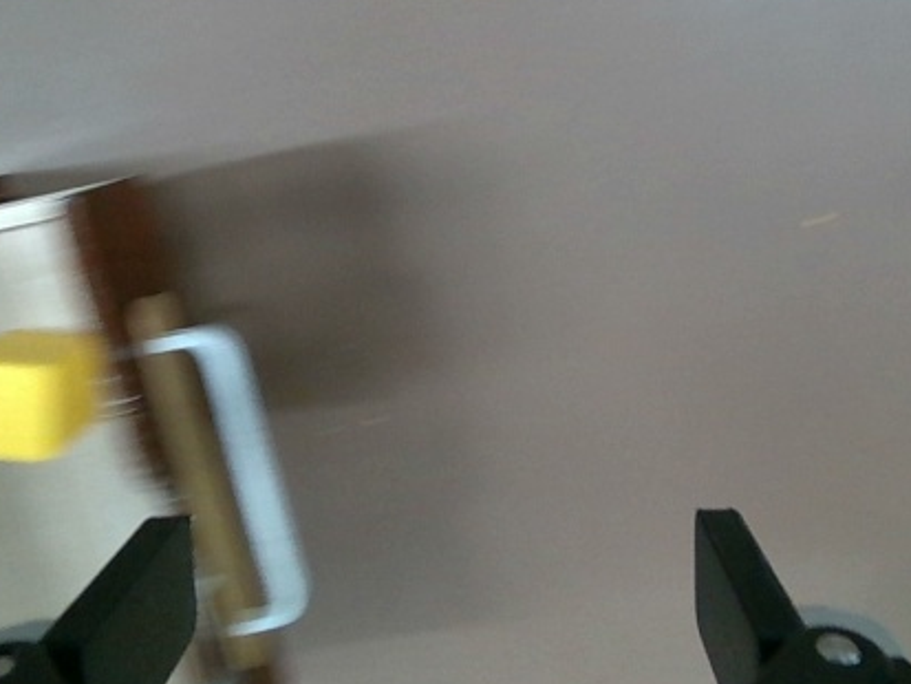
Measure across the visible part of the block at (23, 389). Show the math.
Physical size ≈ 6.8 cm
Edges: (23, 329), (23, 462)
Size in pixels = 462 - 329 = 133 px
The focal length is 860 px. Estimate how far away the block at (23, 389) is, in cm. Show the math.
Distance = focal length × physical size / size in pixels = 860 × 6.8 / 133 = 44.0 cm
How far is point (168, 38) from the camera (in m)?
0.531
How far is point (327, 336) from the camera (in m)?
0.566
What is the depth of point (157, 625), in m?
0.133
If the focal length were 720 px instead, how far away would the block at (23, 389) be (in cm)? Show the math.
Distance = focal length × physical size / size in pixels = 720 × 6.8 / 133 = 36.8 cm
